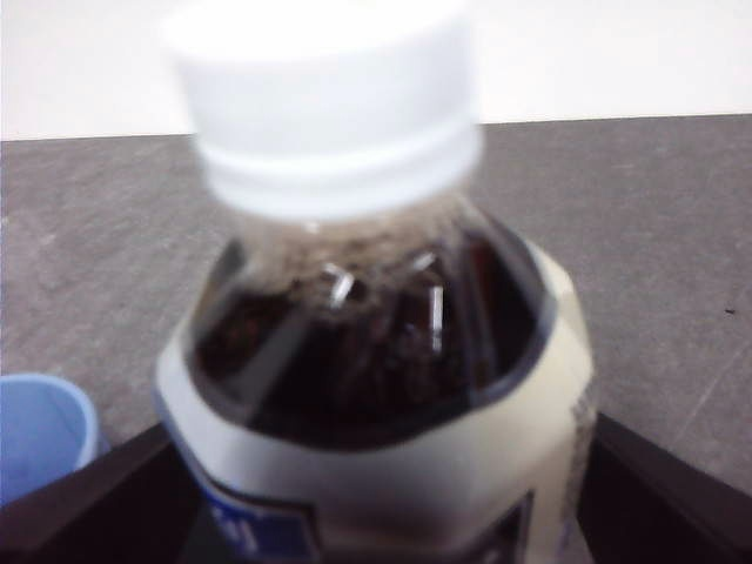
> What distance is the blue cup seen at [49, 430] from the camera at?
6.6 in
